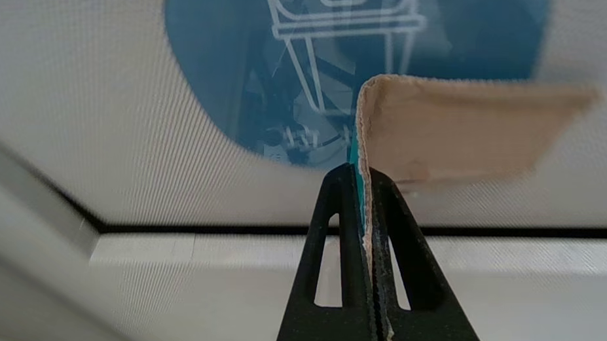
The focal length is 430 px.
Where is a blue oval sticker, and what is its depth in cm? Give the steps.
Location: (228, 55)
Endpoints: (179, 62), (535, 62)
Size in pixels = 535 - 179 = 356 px
True size ~ 9.5 cm
Distance = focal length * true size / size in pixels = 430 * 9.5 / 356 = 11.5 cm
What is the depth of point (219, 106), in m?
0.129
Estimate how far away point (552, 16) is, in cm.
10.0
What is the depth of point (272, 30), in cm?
10.4
